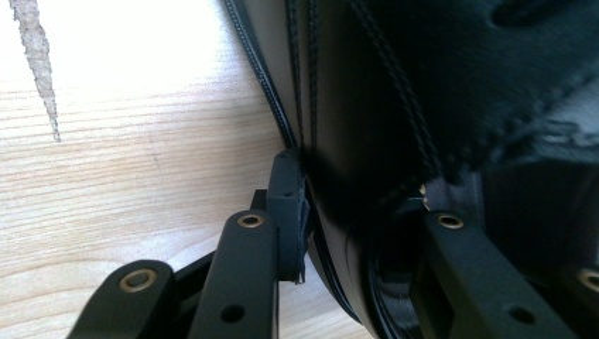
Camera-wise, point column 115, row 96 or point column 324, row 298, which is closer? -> Point column 115, row 96
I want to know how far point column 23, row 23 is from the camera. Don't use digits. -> Twelve centimetres
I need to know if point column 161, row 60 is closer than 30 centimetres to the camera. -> Yes
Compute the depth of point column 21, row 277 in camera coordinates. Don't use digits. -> Fourteen centimetres
